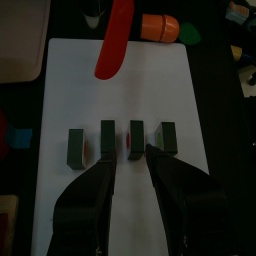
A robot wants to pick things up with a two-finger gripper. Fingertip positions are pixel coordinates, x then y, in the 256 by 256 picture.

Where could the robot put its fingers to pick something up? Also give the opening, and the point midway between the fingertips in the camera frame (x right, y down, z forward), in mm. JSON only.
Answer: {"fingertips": [[119, 142], [147, 144]], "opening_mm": 43, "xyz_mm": [9, 15, 239]}

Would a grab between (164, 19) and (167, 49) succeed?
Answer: Yes

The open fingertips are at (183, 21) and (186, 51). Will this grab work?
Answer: No

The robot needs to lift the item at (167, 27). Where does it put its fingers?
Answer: [[138, 19], [180, 40]]

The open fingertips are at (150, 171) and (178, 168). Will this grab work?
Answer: No

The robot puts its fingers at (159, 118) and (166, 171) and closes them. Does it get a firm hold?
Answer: Yes

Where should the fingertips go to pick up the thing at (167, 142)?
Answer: [[159, 116], [166, 173]]

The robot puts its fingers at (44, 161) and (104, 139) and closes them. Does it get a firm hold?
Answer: No

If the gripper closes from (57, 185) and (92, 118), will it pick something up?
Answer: Yes

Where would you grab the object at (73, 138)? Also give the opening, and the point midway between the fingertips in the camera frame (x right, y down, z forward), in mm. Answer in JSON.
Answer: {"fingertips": [[64, 151], [94, 152]], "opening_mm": 43, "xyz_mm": [-72, 24, 226]}

